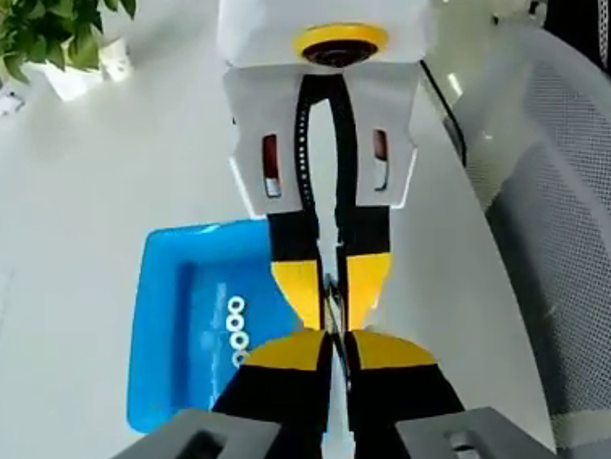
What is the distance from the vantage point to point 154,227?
341mm

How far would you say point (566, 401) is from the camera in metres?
0.199

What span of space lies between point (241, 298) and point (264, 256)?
0.041 m

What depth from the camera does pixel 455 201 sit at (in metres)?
0.315

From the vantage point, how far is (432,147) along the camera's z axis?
0.356m

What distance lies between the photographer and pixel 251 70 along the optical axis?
12.6cm

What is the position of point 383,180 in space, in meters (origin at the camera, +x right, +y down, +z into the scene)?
(0.034, -0.021, 0.144)

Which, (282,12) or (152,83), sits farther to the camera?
(152,83)

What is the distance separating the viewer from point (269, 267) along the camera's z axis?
297 millimetres

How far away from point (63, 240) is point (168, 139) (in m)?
0.194

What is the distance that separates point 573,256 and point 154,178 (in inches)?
17.65

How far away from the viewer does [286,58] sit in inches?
3.96

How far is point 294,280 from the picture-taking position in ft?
0.500

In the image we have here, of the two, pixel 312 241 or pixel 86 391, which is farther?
pixel 86 391

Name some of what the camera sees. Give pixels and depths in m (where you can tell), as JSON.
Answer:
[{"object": "tweezers", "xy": [333, 314]}, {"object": "container", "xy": [176, 338], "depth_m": 0.269}]

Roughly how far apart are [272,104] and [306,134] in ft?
0.065

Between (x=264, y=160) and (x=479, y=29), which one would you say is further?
(x=479, y=29)

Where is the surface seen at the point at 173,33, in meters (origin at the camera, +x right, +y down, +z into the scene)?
(-0.307, -0.423, 0.630)
